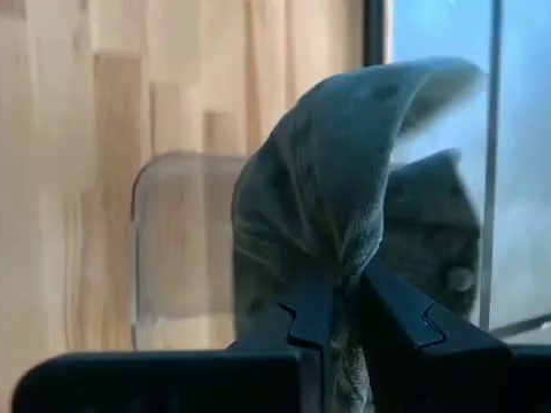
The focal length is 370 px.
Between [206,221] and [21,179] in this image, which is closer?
[21,179]

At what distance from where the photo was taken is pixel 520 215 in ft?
6.117

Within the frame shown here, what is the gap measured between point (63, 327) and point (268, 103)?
0.284 metres

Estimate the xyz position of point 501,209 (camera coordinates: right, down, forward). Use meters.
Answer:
(1.161, 0.015, 1.802)

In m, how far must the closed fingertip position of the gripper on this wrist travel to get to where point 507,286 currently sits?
2.198

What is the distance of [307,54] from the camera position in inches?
15.95

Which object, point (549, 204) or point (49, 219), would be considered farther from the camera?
point (549, 204)

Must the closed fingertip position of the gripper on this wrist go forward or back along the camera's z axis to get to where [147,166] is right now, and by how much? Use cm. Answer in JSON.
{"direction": "forward", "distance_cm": 24.7}

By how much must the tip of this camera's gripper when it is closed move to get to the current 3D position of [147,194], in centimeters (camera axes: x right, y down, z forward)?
(-13.8, -3.0, 24.9)

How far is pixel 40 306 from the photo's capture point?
1.098 feet

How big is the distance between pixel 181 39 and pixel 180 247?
197 millimetres

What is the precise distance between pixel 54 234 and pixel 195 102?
170mm

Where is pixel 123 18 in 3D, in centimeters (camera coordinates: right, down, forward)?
(-13.2, -16.4, 33.7)

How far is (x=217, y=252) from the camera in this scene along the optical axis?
15.17 inches

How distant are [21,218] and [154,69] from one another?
0.556 feet

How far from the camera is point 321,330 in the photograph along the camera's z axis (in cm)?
6.3

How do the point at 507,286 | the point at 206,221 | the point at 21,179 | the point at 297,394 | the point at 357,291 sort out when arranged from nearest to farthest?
the point at 297,394, the point at 357,291, the point at 21,179, the point at 206,221, the point at 507,286

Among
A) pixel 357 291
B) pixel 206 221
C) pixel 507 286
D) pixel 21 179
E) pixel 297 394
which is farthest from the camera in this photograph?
pixel 507 286

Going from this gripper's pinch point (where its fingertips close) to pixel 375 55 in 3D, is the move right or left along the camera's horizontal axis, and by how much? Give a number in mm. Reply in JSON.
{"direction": "right", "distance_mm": 98}

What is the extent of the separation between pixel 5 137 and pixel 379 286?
340mm

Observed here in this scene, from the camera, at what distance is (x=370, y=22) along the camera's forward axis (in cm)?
42.6

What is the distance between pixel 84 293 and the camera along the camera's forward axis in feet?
1.132

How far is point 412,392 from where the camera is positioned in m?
0.060

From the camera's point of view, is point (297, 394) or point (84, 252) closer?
point (297, 394)

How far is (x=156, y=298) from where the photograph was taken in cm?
36.7

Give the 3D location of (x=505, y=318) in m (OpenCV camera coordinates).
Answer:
(1.256, 0.612, 1.902)

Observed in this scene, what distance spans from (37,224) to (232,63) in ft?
0.745
